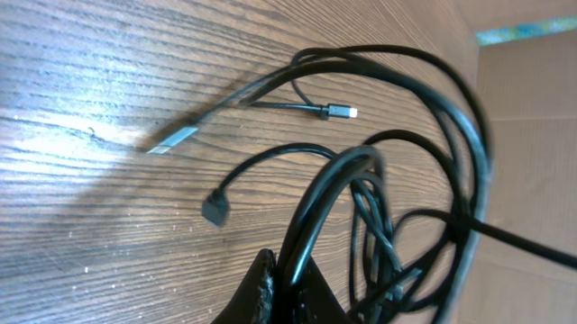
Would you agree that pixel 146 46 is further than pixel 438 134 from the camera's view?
No

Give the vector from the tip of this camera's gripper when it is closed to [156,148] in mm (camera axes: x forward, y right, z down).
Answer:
(94, -85, -43)

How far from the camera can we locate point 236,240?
24.0 cm

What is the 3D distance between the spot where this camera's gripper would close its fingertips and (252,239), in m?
0.163

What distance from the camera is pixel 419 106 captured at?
51.3cm

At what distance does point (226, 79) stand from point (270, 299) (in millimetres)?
183

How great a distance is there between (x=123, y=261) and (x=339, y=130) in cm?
24.6

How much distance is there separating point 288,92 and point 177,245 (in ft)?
0.529

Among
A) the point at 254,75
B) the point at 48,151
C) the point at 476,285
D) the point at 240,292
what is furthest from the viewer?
the point at 476,285

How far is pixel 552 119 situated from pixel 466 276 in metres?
0.460

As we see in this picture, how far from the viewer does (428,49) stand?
1.734ft

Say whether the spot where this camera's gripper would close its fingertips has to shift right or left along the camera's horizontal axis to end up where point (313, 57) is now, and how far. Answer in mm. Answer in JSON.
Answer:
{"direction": "right", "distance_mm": 25}

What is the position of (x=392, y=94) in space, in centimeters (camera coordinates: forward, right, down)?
(43.3, 15.3, -10.0)

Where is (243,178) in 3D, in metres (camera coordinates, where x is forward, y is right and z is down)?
(0.242, -0.038, 0.013)

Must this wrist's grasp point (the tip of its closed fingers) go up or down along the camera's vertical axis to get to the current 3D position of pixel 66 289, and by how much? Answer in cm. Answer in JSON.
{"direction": "down", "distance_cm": 3.6}

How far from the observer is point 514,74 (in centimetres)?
76.3

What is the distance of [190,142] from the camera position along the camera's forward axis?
0.675ft

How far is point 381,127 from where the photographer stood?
0.415 meters

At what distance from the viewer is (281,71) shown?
0.871ft

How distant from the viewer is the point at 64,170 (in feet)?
0.506

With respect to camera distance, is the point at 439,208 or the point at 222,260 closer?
the point at 222,260

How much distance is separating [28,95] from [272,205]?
183 millimetres

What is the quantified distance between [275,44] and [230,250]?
0.592 feet

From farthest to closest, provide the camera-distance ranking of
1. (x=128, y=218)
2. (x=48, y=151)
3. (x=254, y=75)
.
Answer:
(x=254, y=75), (x=128, y=218), (x=48, y=151)

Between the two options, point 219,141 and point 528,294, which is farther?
point 528,294

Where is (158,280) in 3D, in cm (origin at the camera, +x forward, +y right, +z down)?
(19.4, -8.8, 7.9)

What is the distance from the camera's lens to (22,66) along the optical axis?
0.140 m
